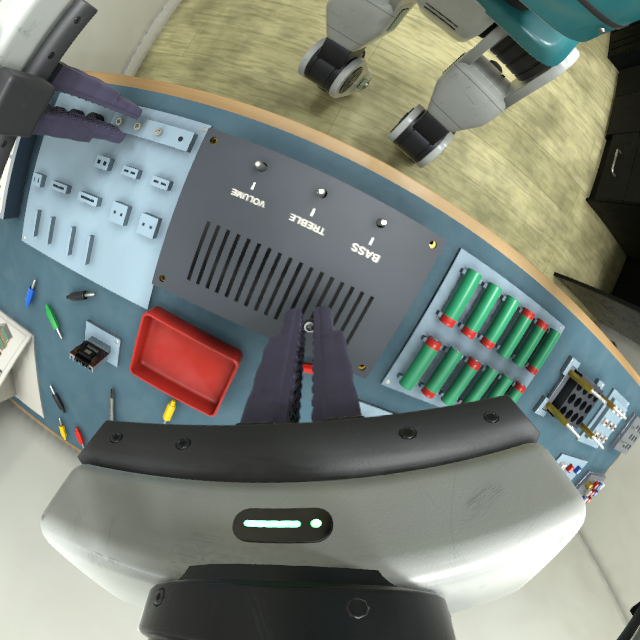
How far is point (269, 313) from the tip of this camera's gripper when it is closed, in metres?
0.051

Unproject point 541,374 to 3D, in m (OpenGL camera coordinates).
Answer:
(0.319, -0.079, -0.348)

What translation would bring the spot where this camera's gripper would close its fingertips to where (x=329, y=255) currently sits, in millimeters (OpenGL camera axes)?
(15, 52, -20)

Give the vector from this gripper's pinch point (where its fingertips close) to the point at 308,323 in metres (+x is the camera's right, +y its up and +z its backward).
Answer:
(-0.001, 0.000, 0.003)

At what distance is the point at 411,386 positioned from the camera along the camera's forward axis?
0.319m

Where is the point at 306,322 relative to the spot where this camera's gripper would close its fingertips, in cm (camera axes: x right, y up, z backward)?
(-0.2, 0.1, 0.3)

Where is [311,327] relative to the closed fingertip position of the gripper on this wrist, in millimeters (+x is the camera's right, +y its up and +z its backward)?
(1, -3, 0)

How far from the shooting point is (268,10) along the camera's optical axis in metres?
0.715

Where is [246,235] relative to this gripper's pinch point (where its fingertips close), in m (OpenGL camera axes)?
(-0.050, 0.068, -0.014)

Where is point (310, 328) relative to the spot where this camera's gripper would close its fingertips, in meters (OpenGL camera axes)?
(0.001, -0.003, -0.002)

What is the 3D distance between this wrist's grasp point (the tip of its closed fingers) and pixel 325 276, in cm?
4.6

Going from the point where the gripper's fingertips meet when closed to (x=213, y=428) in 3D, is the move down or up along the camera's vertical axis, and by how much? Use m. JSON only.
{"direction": "down", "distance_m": 0.028}

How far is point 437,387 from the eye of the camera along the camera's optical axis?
1.051 ft

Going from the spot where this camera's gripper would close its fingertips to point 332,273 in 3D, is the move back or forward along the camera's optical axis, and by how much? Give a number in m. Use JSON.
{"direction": "forward", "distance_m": 0.025}

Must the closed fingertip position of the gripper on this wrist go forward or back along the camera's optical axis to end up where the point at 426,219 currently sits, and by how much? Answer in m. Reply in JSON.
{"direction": "forward", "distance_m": 0.071}

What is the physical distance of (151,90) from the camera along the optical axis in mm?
222

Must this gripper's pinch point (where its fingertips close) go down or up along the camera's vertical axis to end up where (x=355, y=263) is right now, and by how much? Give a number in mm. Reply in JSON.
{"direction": "up", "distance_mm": 46}
